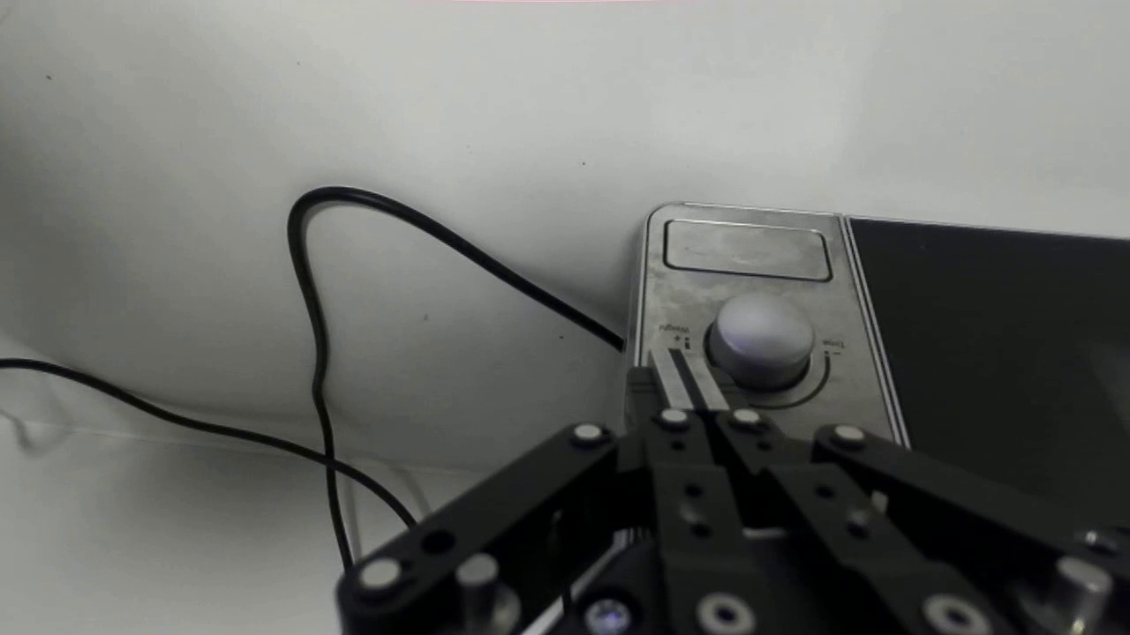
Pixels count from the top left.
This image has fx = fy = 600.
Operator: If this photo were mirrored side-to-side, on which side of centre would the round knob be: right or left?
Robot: left
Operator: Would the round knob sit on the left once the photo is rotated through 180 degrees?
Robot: yes
